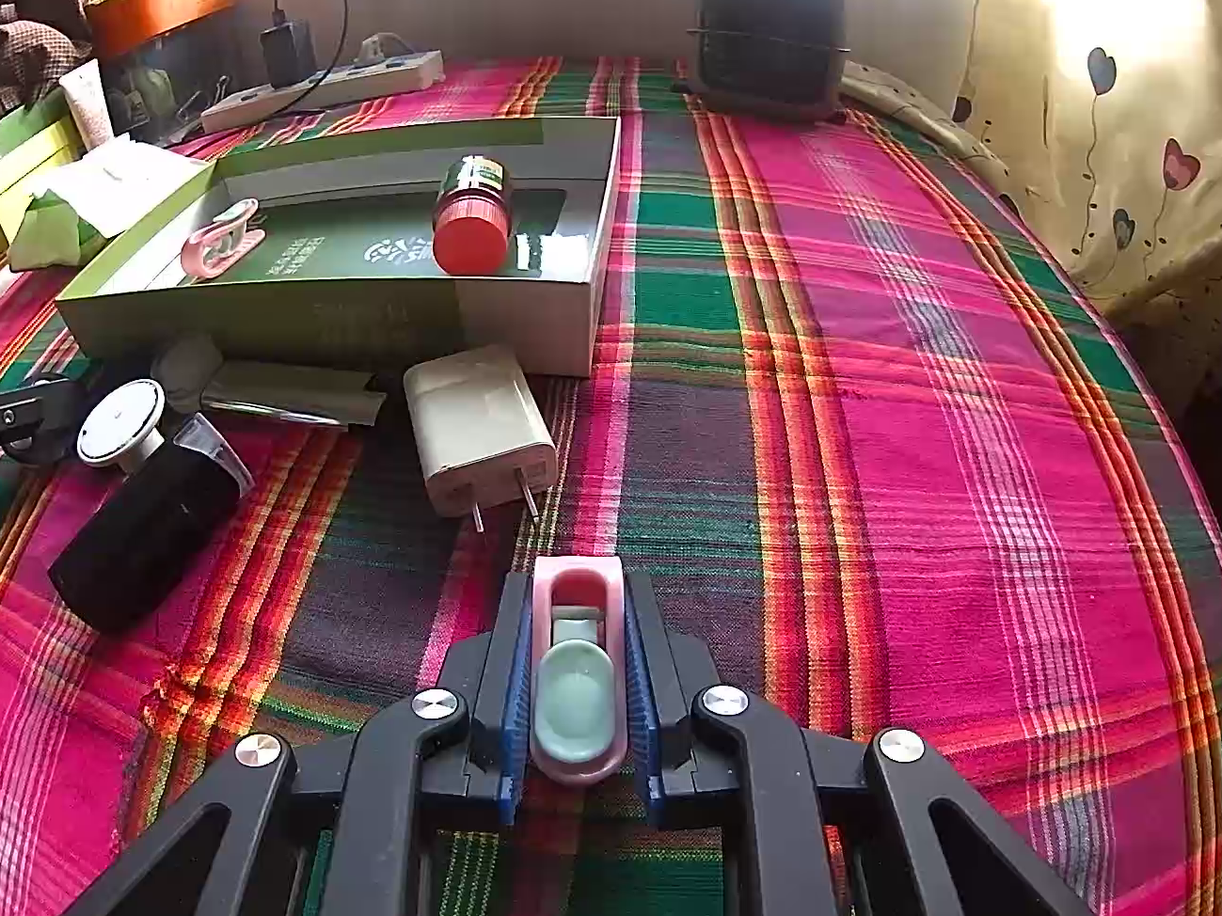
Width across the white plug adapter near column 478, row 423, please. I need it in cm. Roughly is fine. The white plug adapter near column 478, row 423 measures 3 centimetres across.
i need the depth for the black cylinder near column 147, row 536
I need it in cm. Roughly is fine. From the lens, the black cylinder near column 147, row 536 is about 12 centimetres away.
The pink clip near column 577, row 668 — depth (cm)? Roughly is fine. In camera coordinates, the pink clip near column 577, row 668 has a depth of 10 centimetres.
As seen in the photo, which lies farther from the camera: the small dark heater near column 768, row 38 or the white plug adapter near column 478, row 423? Of the two, the small dark heater near column 768, row 38 and the white plug adapter near column 478, row 423, the farther is the small dark heater.
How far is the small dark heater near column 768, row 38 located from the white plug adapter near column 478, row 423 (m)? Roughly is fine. The distance separating the small dark heater near column 768, row 38 and the white plug adapter near column 478, row 423 is roughly 0.37 metres.
